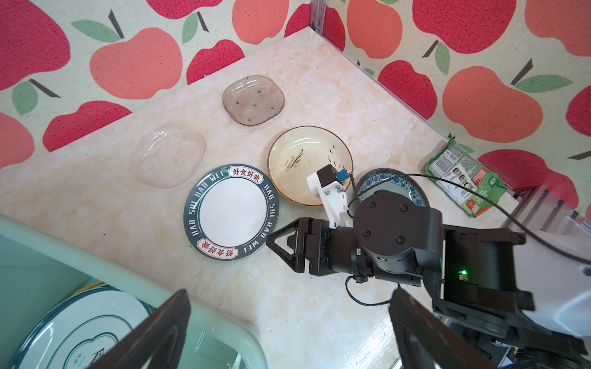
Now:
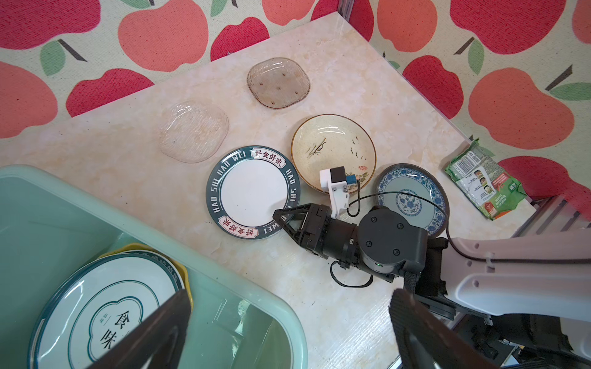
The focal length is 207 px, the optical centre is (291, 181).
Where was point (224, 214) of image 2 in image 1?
[203, 236]
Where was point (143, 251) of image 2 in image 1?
hidden
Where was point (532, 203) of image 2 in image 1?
[515, 196]
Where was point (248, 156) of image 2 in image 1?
[226, 175]
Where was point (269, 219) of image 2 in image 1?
[249, 237]
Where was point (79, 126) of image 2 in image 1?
[57, 161]
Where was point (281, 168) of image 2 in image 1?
[259, 184]
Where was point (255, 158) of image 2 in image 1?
[233, 177]
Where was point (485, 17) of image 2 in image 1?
[446, 20]
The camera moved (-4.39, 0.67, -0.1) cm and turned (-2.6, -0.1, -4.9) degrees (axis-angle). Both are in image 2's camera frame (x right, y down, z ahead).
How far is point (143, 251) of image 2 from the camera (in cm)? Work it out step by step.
Match in image 1: hidden, so can't triangulate
Depth by eye ≈ 33.5 cm
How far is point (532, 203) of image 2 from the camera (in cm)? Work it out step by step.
Match in image 1: (515, 196)
Lens distortion: small
With the camera's turn undone = (515, 196) rotated by (2.6, 0.1, 4.9) degrees = (513, 206)
Parallax in x = 513 - 532 = -19 px
Pixels from centre = 513 - 291 = 222 px
Depth = (focal length · move right - pixels from centre · move ahead) / parallax = (207 · (-4.39) - 222 · (-0.1)) / (-19) = (-908.73 - (-22.2)) / (-19) = -886.53 / (-19) = 46.7 cm
